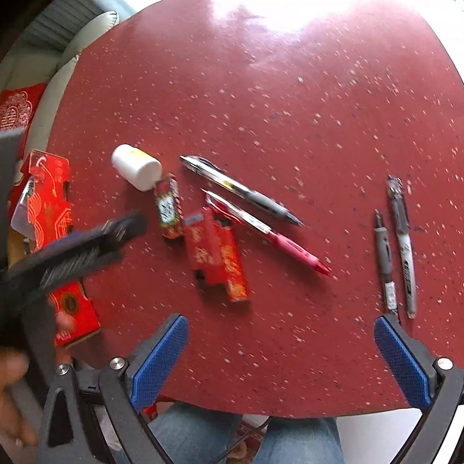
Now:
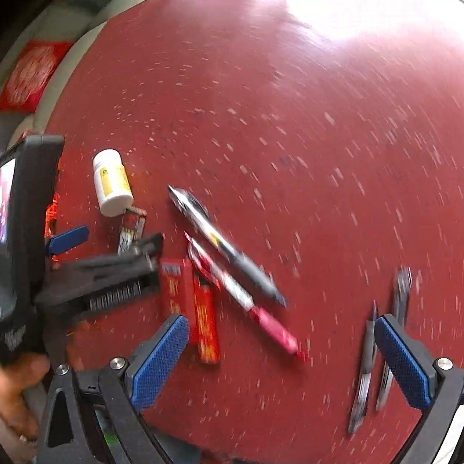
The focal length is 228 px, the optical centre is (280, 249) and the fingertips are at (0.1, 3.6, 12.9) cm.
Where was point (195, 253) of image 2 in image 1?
[212, 201]
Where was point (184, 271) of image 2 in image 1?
[206, 218]
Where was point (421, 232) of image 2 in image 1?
[399, 148]
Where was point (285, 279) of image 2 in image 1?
[293, 202]
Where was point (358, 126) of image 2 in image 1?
[326, 81]
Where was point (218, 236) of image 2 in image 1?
[230, 181]
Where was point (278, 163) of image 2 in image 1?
[268, 119]
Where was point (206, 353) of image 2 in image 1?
[235, 291]
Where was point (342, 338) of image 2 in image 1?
[357, 250]
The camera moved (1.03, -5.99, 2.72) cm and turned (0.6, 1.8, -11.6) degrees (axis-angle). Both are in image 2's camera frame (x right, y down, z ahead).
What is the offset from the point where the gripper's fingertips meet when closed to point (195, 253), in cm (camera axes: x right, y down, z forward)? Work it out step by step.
In image 1: (212, 201)
Lens distortion: small
With the camera's turn undone = (212, 201) rotated by (-0.6, -1.8, 11.6) degrees = (215, 190)
Parallax in y = 190 − 253 = -63 px
Pixels from centre = 190 − 249 = -59 px
Depth = (focal length × move down − pixels from centre × move ahead) / parallax = (228 × (-5.99) − (-59) × 2.72) / (-63) = (-1365.72 − (-160.48)) / (-63) = -1205.24 / (-63) = 19.1 cm
Right of the camera ≈ -7.6 cm
Down from the camera ≈ 0.3 cm
Offset = (right, down, depth) − fingertips = (-7.6, 0.3, 19.1) − (0.1, 3.6, 12.9) = (-7.7, -3.3, 6.2) cm
Between the fingers? no
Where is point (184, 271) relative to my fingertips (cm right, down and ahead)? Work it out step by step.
In image 1: (206, 218)
Lens distortion: small
With the camera's turn undone = (206, 218) rotated by (-0.6, -1.8, 11.6) degrees = (206, 205)
Parallax in y = 205 − 271 = -66 px
Pixels from centre = 205 − 249 = -44 px
Depth = (focal length × move down − pixels from centre × move ahead) / parallax = (228 × (-5.99) − (-44) × 2.72) / (-66) = (-1365.72 − (-119.68)) / (-66) = -1246.04 / (-66) = 18.9 cm
Right of the camera ≈ -8.5 cm
Down from the camera ≈ 2.0 cm
Offset = (right, down, depth) − fingertips = (-8.5, 2.0, 18.9) − (0.1, 3.6, 12.9) = (-8.6, -1.6, 6.0) cm
Between the fingers? no
